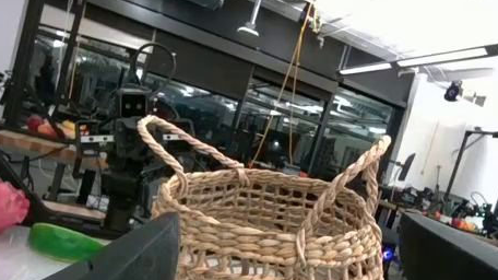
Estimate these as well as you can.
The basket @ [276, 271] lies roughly 0.21 meters from the fingertips.
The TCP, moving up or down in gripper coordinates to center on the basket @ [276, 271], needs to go 0.13 meters down.
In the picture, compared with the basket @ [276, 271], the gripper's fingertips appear higher.
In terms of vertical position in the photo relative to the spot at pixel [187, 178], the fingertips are further down.
